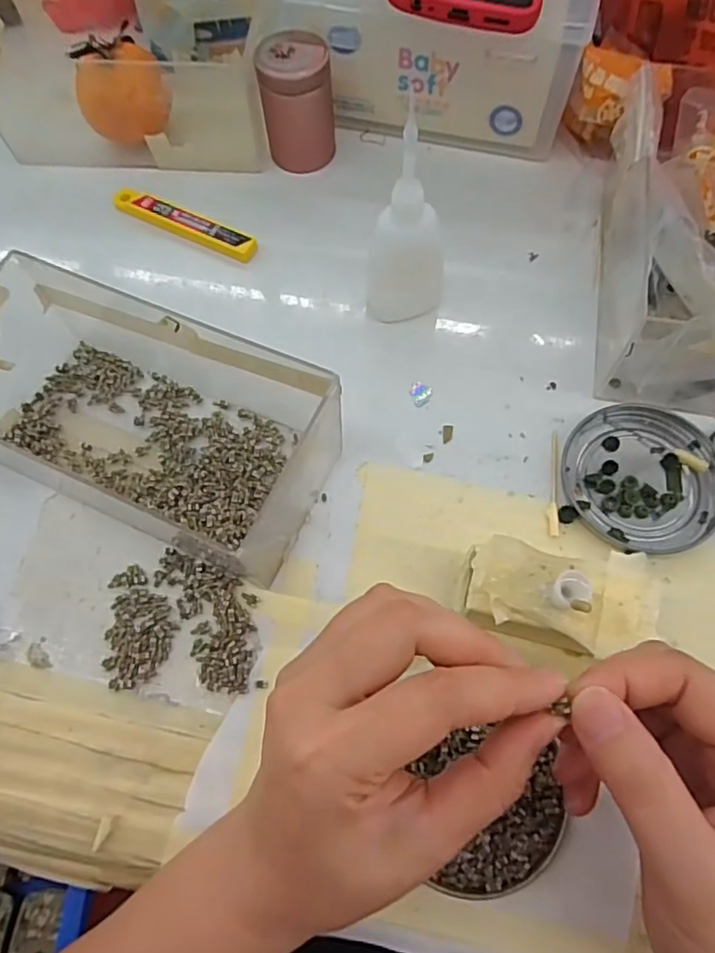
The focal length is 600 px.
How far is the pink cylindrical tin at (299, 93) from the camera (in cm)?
38.4
